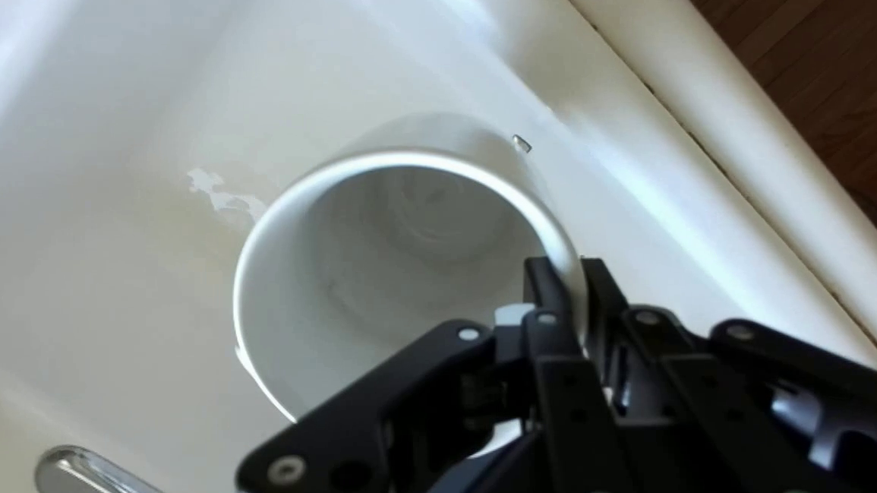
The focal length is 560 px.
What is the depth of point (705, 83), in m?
0.31
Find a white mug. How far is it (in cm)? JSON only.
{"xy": [389, 247], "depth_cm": 23.9}
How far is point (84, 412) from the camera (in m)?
0.52
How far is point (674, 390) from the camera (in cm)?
9.6
